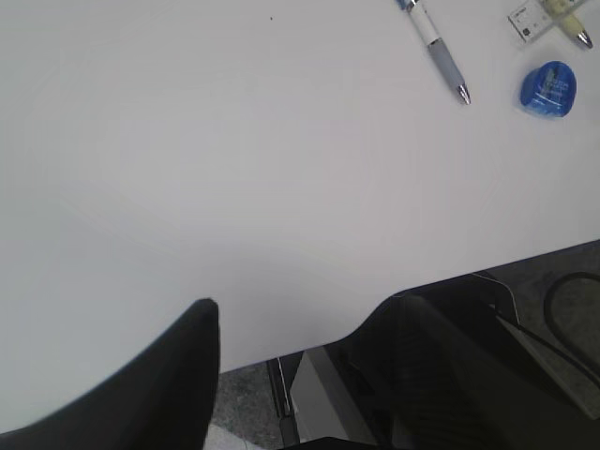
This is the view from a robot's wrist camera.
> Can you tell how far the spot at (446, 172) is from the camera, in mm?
365 mm
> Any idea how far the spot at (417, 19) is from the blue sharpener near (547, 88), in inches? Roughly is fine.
4 in
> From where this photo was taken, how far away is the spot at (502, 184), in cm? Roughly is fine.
37 cm
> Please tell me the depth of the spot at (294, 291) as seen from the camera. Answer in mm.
349 mm
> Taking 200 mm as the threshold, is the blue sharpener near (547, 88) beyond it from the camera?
yep
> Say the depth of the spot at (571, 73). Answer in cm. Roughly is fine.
36 cm
